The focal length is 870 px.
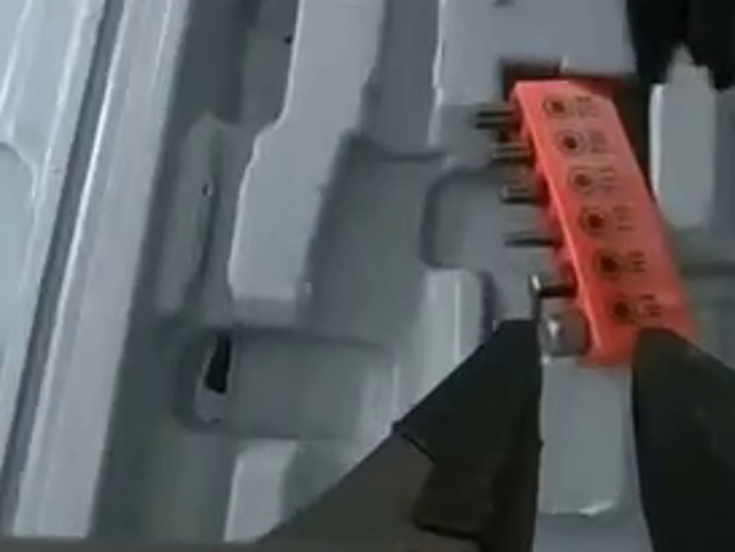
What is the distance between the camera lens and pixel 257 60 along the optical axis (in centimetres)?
16.0

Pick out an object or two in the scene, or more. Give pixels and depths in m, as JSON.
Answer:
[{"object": "red bit holder", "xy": [593, 216], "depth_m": 0.128}]

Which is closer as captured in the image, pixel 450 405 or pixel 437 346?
pixel 450 405

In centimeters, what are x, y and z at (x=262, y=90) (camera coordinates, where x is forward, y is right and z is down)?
(15.8, -1.8, -3.3)

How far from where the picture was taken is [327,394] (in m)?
0.14

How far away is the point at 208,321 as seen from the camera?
0.479ft

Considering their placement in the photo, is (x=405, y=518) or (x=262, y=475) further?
(x=262, y=475)

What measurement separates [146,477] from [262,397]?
20mm

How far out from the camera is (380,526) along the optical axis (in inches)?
2.42

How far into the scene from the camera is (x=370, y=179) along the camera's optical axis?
146 millimetres

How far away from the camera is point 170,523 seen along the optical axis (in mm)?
140

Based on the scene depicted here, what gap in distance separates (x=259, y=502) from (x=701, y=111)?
92 millimetres

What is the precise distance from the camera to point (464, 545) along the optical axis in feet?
0.19

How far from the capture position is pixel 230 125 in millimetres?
154

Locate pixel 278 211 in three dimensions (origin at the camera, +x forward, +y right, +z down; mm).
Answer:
(143, -14, -11)

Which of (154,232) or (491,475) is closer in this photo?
(491,475)

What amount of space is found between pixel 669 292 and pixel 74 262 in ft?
0.30

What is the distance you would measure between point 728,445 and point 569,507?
58 millimetres
